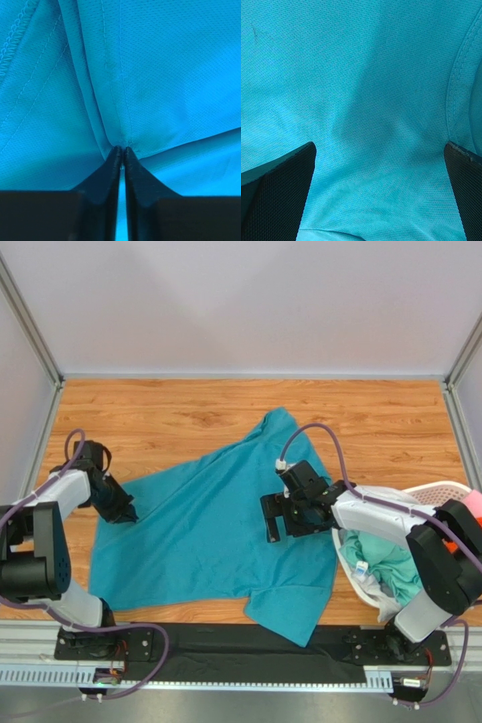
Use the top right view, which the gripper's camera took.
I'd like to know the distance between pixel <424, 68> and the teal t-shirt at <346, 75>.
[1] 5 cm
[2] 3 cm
1
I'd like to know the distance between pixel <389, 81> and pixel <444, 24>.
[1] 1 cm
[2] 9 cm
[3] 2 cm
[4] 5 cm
4
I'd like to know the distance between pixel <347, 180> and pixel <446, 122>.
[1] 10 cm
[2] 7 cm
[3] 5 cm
1
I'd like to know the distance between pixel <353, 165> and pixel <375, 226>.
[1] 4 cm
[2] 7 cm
2
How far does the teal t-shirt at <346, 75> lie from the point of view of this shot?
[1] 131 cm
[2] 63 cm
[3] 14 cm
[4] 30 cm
3
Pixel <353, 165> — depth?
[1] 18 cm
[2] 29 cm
1
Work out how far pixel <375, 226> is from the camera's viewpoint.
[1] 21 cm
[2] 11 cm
1
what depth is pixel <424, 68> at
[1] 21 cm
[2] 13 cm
2
